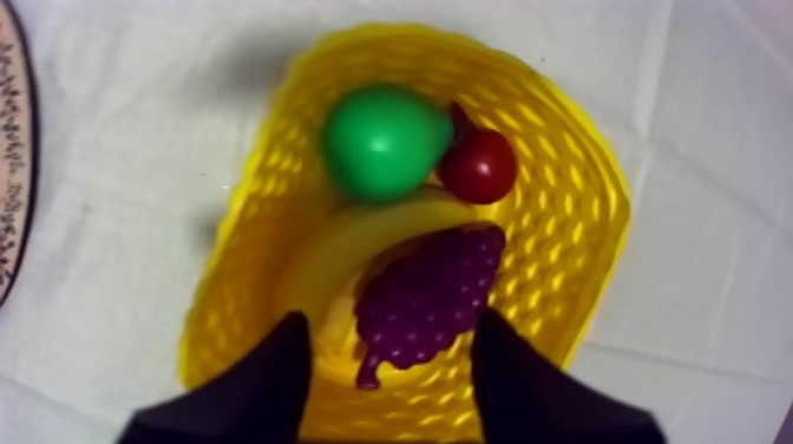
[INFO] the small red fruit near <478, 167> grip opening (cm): 4.4
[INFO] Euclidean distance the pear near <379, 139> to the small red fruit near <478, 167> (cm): 6.3
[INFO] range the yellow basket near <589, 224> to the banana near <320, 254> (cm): 15.0
